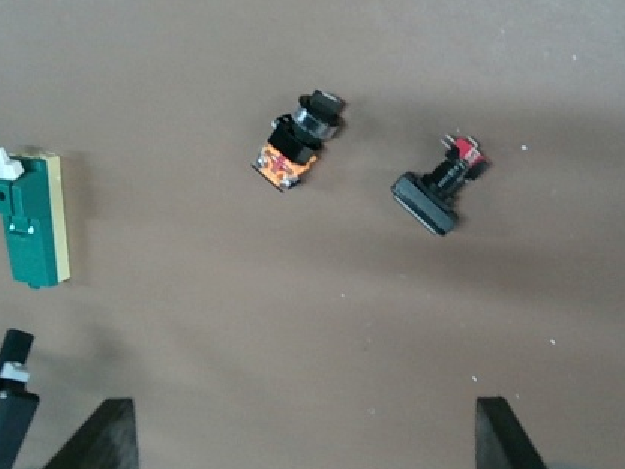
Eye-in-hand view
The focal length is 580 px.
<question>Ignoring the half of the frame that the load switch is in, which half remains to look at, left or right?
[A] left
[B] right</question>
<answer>[B]</answer>
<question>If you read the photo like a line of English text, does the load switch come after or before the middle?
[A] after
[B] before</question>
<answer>[B]</answer>
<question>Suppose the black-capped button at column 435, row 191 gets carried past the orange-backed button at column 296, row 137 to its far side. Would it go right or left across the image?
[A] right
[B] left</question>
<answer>[B]</answer>
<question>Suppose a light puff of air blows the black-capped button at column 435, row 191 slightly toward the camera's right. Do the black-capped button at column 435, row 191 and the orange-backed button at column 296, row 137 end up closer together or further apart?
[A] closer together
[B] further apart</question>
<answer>[B]</answer>
